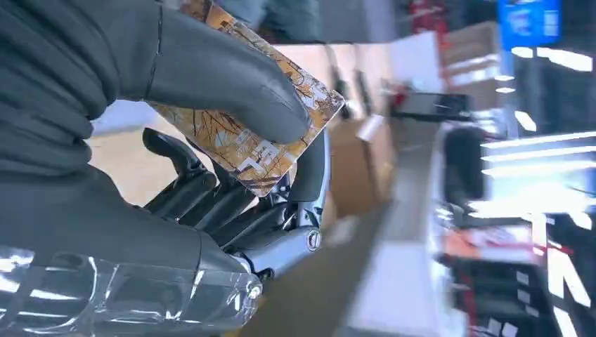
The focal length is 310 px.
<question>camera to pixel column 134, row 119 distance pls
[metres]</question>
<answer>0.319</answer>
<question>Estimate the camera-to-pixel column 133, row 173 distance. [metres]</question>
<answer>0.336</answer>
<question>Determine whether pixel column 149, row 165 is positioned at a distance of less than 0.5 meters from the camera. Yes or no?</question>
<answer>yes</answer>
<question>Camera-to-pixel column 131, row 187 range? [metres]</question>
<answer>0.332</answer>
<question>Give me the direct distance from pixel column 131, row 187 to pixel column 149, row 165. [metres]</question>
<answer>0.034</answer>
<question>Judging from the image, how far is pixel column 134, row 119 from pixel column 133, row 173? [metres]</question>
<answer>0.060</answer>
